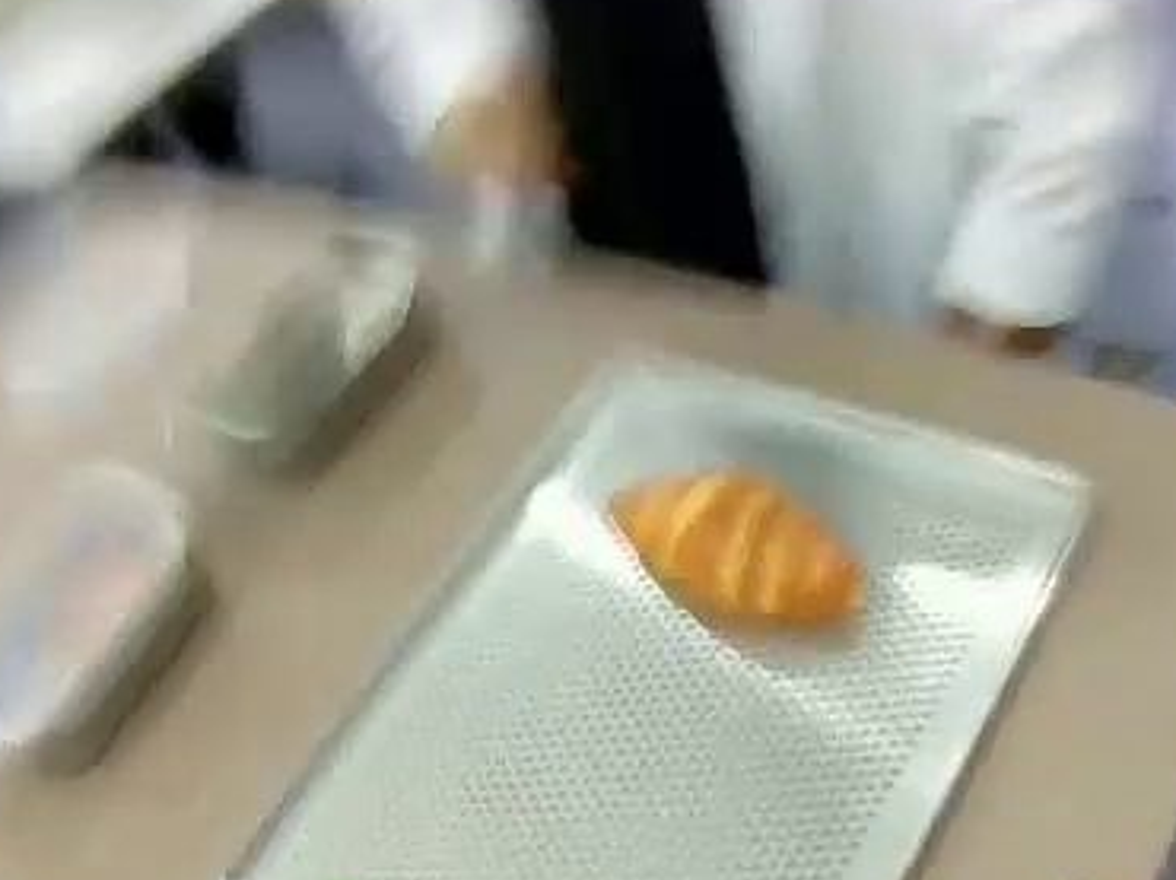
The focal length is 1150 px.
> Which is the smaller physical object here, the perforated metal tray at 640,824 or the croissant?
The croissant.
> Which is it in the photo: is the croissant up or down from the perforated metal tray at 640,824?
Up.
